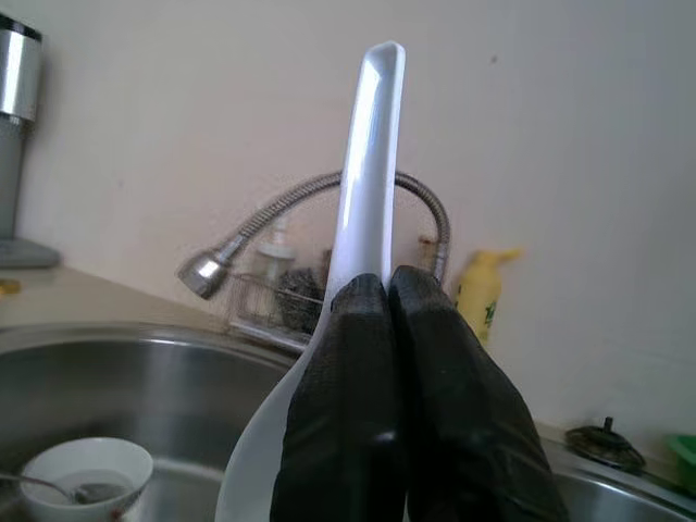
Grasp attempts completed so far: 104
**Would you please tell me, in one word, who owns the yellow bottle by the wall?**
Unknown

**20cm: is the spot at (146, 406) farther than that from the camera? Yes or no?**
Yes.

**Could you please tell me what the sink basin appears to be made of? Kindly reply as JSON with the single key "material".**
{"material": "metal"}

**Which one is less deep in the scene, the spot at (24, 26) or the white spoon at (369, 163)?**
It's the white spoon at (369, 163).

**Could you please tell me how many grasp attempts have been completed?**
104 grasp attempts

**Tell me: the spot at (473, 47) or the spot at (369, 270), which is nearer the camera?**
The spot at (369, 270), by the look of it.

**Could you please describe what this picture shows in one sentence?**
A black gripper holds up a glossy white utensil in front of a metal kitchen sink, with a bowl in the basin, a flexible metal faucet and a yellow bottle near a pale wall.

